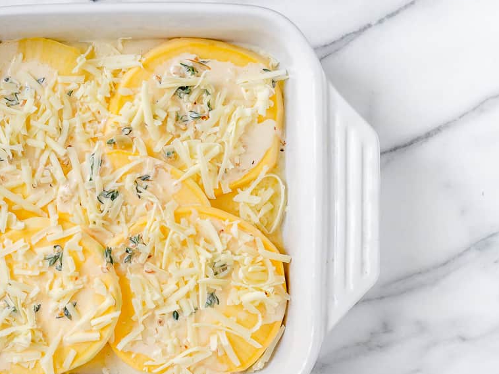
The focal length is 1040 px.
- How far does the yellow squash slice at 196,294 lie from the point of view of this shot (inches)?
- About 22.6 in
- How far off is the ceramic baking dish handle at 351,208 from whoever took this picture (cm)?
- About 56.4 cm
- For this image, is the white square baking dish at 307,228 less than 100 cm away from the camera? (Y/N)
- Y
